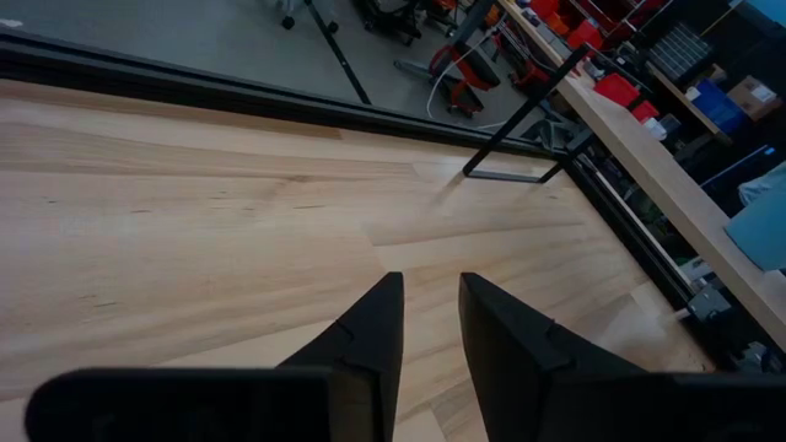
The light-blue cup near x=757, y=226 is located 15.6 inches from the end effector's fingertips.
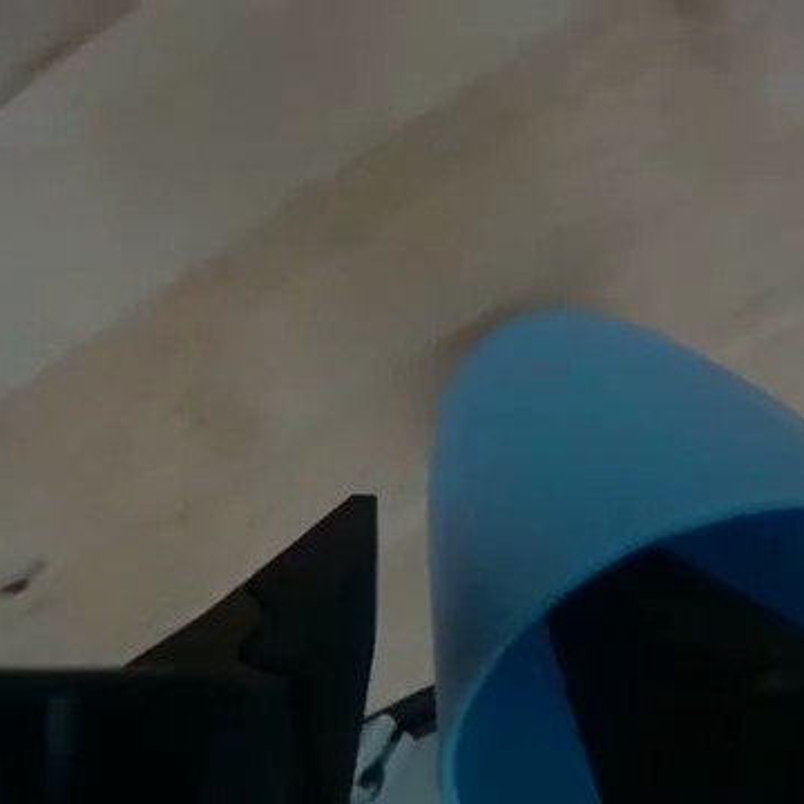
The light-blue cup near x=762, y=492 is located 1.7 inches from the end effector's fingertips.
